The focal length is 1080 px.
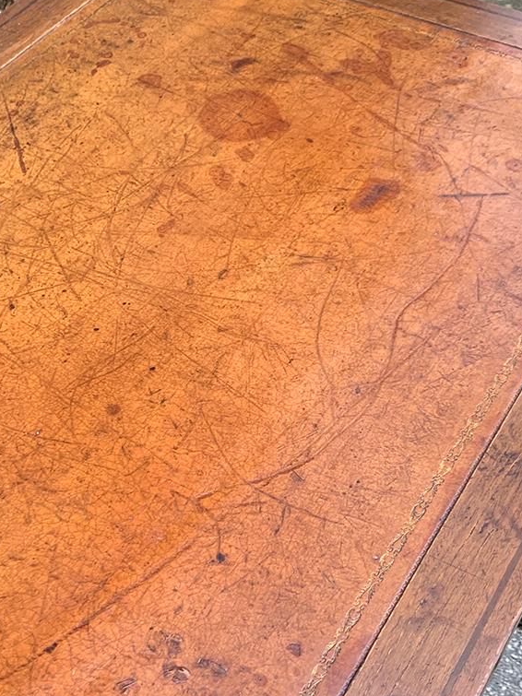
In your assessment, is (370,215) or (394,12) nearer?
(370,215)

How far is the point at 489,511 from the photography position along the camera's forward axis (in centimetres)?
141

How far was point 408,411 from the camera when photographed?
151 cm

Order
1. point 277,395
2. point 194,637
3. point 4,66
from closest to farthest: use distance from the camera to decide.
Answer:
point 194,637, point 277,395, point 4,66

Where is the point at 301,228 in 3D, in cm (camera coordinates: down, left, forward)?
(-19, -6, 177)

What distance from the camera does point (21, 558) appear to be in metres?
1.33

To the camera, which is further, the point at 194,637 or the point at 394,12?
the point at 394,12

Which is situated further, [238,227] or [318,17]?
[318,17]

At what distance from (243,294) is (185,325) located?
0.36 ft

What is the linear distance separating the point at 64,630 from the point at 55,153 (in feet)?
3.09

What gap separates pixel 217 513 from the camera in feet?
4.53

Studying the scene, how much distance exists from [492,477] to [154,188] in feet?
2.50

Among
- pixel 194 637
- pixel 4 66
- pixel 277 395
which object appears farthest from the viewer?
pixel 4 66

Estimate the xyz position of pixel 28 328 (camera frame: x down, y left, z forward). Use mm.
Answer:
(-29, 350, 1611)

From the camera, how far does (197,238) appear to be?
68.8 inches

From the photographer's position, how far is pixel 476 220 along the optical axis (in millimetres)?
1779

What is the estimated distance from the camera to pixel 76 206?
1807 millimetres

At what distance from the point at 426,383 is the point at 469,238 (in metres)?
0.32

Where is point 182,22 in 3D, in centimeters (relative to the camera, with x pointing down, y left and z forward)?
(-64, 16, 218)

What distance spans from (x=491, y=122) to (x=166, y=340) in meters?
0.75

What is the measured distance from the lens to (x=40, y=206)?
1808 millimetres

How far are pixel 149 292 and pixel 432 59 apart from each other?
2.59 ft

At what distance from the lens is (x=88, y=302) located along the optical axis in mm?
1645
